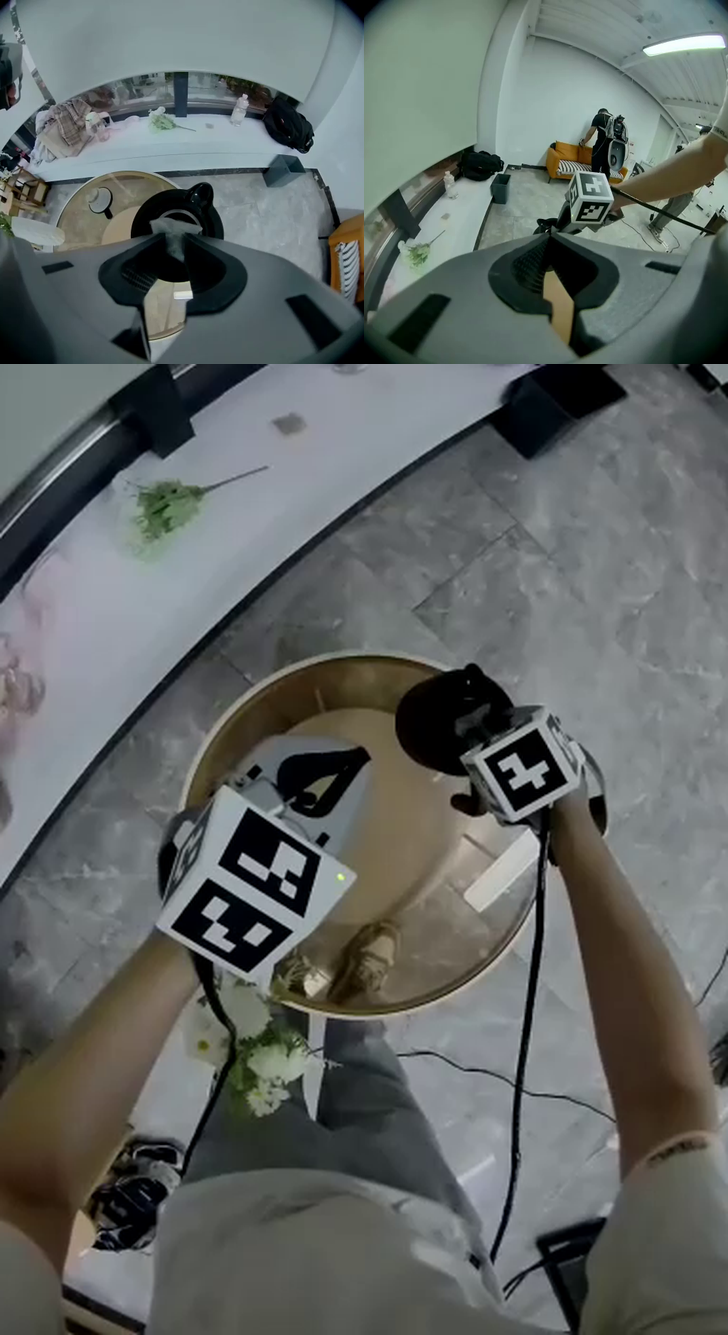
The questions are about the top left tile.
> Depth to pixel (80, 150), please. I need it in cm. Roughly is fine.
50 centimetres
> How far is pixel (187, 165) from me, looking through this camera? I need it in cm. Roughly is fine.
79 centimetres
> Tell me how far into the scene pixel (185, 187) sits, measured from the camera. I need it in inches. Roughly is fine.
35 inches
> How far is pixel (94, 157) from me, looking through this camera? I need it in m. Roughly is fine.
0.56 metres
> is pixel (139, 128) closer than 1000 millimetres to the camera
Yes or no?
Yes
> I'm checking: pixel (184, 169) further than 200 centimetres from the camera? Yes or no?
No
